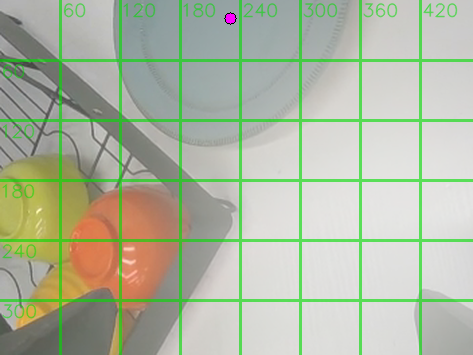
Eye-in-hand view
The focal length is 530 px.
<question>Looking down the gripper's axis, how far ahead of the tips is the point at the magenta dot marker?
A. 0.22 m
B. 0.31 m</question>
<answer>B.</answer>
